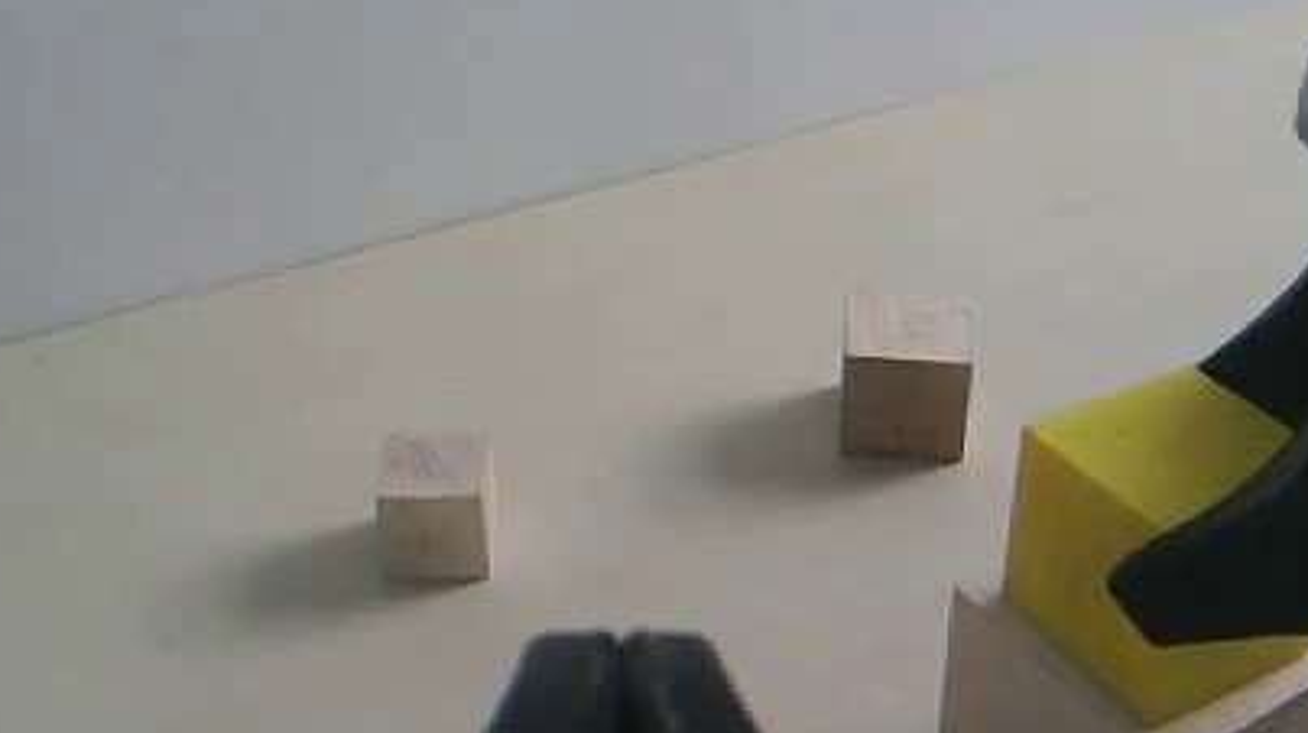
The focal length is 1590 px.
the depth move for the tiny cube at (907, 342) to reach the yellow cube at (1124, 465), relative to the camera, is closer
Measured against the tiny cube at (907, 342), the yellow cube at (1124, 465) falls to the right in the image.
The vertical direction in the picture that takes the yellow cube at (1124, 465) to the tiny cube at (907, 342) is up.
